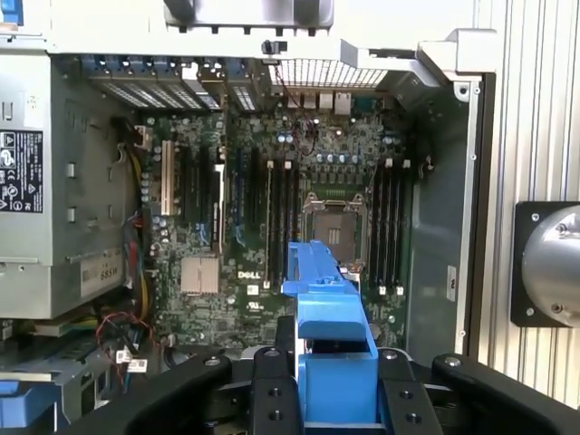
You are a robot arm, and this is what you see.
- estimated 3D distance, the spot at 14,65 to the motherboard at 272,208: 0.26m
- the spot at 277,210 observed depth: 0.42m
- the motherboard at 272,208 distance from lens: 0.42m
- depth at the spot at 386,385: 0.09m
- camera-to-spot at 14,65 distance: 0.27m
